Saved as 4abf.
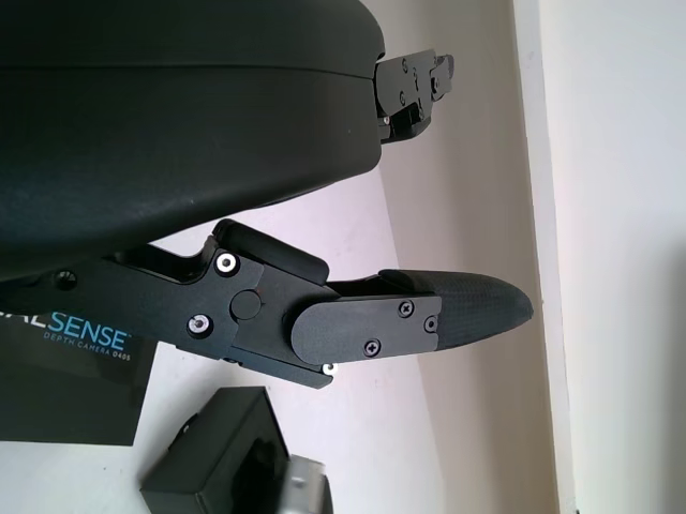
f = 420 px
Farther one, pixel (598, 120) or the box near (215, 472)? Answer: pixel (598, 120)
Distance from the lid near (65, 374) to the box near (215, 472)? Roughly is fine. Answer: 9 cm
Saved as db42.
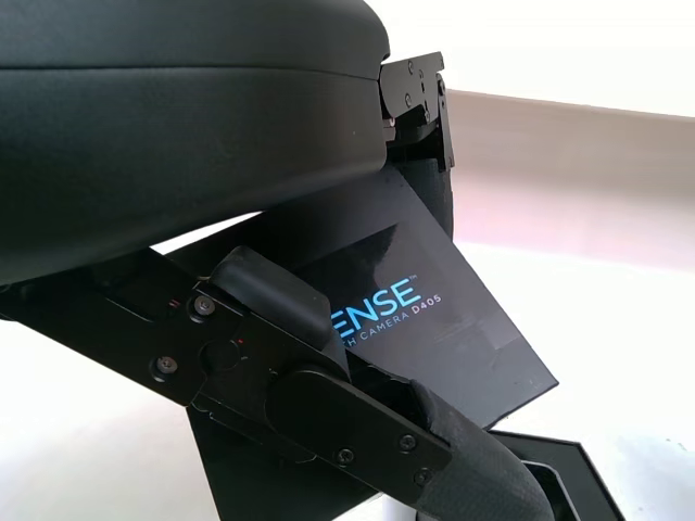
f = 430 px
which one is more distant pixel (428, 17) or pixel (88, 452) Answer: pixel (428, 17)
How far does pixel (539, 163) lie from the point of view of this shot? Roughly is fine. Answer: 45 cm
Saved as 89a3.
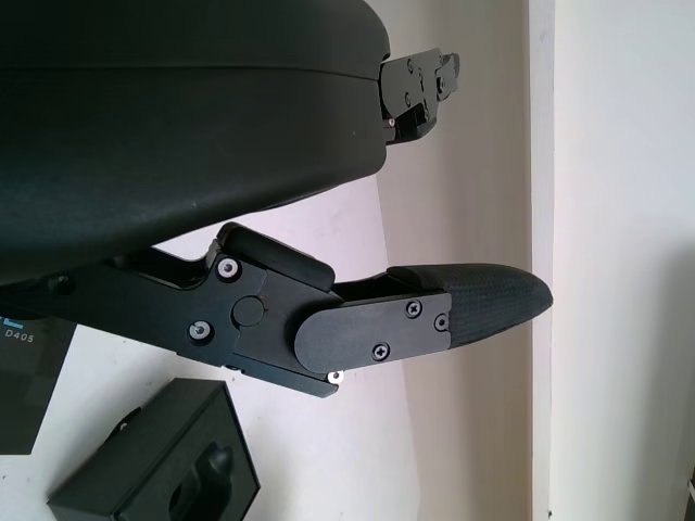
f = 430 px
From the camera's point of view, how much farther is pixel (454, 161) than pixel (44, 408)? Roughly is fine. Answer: 33 cm
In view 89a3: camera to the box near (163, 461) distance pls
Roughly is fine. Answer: 16 cm
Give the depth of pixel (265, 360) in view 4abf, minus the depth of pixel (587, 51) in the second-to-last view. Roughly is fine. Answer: -34 cm
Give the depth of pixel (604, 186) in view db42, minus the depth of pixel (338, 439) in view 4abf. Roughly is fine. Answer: 10 cm
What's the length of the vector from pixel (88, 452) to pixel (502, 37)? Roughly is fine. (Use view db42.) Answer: 49 cm
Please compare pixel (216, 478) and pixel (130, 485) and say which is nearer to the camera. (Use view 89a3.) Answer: pixel (130, 485)
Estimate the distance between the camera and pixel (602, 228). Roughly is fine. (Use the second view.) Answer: 46 cm
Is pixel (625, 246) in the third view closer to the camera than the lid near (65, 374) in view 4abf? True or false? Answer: false
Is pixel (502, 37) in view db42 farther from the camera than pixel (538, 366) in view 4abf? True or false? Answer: false
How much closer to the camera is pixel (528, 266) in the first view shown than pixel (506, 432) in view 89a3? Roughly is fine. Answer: 8 cm
